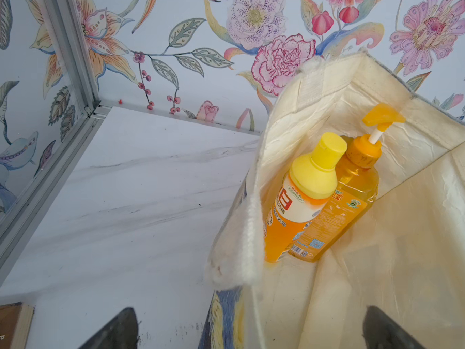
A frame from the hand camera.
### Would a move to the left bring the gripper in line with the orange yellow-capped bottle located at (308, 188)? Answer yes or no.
no

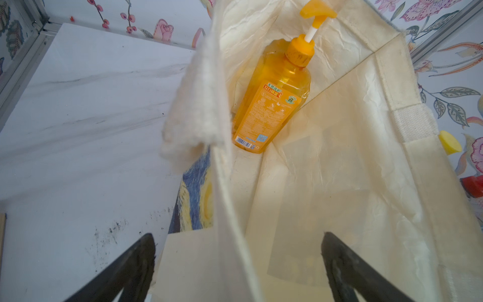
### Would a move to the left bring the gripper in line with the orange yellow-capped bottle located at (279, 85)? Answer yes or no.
no

